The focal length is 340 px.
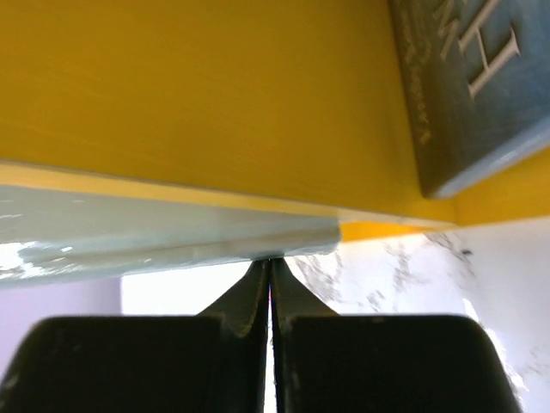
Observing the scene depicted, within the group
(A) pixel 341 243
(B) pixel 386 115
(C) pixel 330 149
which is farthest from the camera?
(A) pixel 341 243

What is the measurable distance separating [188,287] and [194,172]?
0.372 m

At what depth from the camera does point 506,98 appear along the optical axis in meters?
0.096

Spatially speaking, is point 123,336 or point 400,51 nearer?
point 123,336

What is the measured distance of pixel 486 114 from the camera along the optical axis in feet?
0.342

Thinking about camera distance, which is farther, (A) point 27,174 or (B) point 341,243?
(B) point 341,243

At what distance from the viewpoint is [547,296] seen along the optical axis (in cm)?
16.5

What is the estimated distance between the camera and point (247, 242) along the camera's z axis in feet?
0.371

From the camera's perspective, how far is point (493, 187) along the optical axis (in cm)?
17.7

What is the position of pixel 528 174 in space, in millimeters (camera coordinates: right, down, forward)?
(128, -17, 167)

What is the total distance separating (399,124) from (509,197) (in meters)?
0.081

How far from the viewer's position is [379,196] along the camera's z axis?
121 millimetres

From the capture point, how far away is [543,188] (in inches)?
6.39

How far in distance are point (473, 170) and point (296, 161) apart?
67 millimetres

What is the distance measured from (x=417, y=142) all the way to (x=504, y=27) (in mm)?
55

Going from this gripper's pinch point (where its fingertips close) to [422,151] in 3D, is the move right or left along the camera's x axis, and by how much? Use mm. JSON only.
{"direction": "right", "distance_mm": 65}

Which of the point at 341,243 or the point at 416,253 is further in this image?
the point at 341,243

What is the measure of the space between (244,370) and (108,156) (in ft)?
0.140

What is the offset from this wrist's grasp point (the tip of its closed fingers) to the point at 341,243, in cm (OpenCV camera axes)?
(5.4, 0.7, 10.8)

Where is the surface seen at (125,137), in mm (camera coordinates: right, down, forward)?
(-27, -13, 61)

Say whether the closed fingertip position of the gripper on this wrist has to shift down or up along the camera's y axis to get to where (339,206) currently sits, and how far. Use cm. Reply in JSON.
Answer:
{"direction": "up", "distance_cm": 2.1}

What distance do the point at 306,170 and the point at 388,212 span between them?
0.045 metres

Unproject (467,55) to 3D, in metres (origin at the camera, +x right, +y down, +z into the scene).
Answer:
(0.064, -0.050, 0.109)

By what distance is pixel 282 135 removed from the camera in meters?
0.090

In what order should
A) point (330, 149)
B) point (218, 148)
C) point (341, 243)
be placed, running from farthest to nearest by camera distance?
1. point (341, 243)
2. point (330, 149)
3. point (218, 148)

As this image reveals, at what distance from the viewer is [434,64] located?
0.127 m

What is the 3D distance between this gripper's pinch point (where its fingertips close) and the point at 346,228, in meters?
0.116
